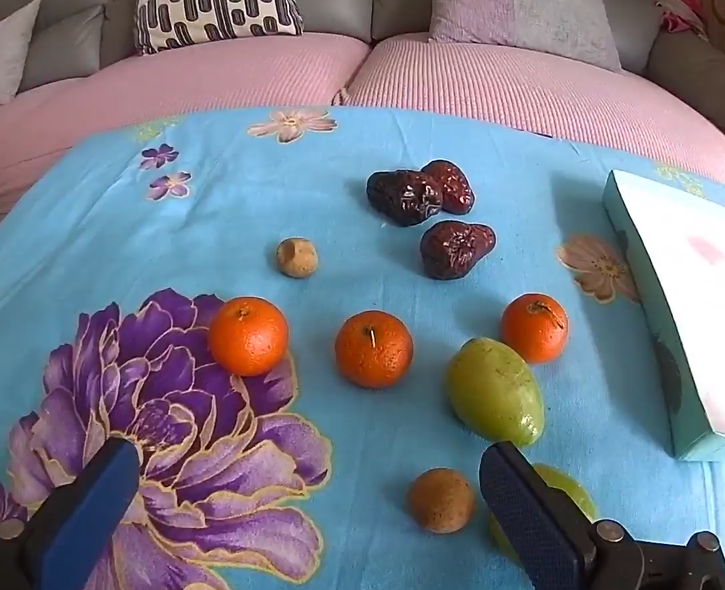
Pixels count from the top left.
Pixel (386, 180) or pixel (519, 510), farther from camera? The farther one is pixel (386, 180).
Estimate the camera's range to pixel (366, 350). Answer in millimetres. The depth is 194 mm.
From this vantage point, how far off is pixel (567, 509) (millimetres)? 74 mm or so.
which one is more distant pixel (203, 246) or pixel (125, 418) Pixel (203, 246) lies farther out.
